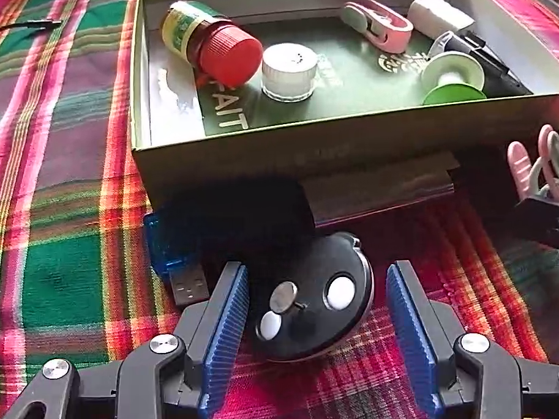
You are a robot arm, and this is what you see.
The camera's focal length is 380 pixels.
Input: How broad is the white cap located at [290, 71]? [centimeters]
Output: 2.7
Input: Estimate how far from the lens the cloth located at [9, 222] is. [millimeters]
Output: 127
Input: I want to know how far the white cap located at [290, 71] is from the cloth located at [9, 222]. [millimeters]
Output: 150
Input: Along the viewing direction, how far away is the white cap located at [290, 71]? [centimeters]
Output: 17.1
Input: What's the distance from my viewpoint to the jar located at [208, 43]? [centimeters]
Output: 16.9
